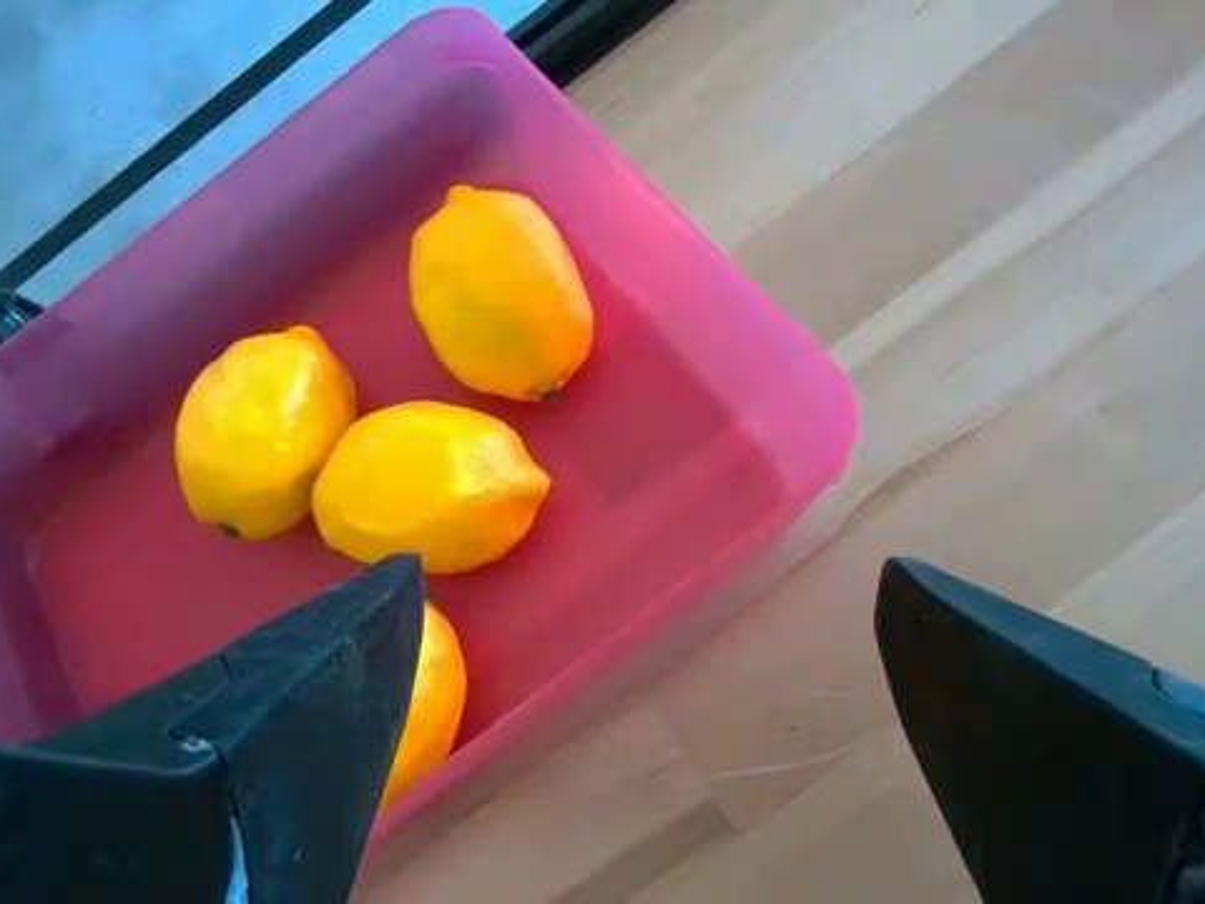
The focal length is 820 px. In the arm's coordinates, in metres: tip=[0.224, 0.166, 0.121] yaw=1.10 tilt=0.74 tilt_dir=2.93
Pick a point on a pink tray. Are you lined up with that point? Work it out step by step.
Pink tray: at (754, 377)
Spot straight below the gripper: (703, 688)
Gap right in the picture ≈ 0.022 m
Gap up in the picture ≈ 0.092 m
Picture right, in the arm's axes = (cos(yaw), sin(yaw)) = (cos(1.10), sin(1.10)) = (0.454, 0.891)
Picture up, in the arm's axes = (-sin(yaw), cos(yaw)) = (-0.891, 0.454)
Move = gap right × picture right + gap up × picture up = 0.022 × (0.454, 0.891) + 0.092 × (-0.891, 0.454) = (-0.072, 0.061) m
Target = tip + move = (0.224, 0.166) + (-0.072, 0.061) = (0.152, 0.227) m
Distance to move = √((-0.072)² + 0.061²) = 0.094 m
Lined up (within 0.02 m)? 0.094 ≥ 0.02, so no
